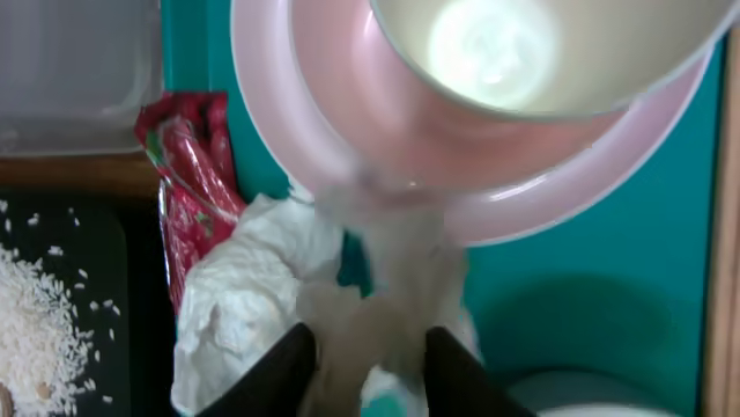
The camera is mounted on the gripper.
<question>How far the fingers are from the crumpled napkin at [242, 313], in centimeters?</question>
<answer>approx 6.0 centimeters</answer>
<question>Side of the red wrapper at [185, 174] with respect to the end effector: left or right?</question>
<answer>Left, I think.</answer>
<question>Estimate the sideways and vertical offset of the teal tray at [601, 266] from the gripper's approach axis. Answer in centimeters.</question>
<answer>Aligning the claw with the teal tray at [601, 266] in the end effector's frame takes 10.0 centimeters to the right and 2.1 centimeters down.</answer>
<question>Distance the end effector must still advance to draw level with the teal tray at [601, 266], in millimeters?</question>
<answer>Roughly 63 millimeters ahead of the tips.</answer>
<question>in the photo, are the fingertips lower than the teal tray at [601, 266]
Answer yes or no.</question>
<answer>Yes.</answer>
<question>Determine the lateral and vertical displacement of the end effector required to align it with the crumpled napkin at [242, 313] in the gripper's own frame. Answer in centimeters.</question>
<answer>You'd move 4.5 centimeters to the left and 2.0 centimeters down.</answer>
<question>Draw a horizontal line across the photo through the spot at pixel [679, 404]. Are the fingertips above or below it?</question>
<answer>In the photo, the fingertips are above the spot at pixel [679, 404].</answer>
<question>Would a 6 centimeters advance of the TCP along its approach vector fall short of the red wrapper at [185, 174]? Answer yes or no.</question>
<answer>yes</answer>
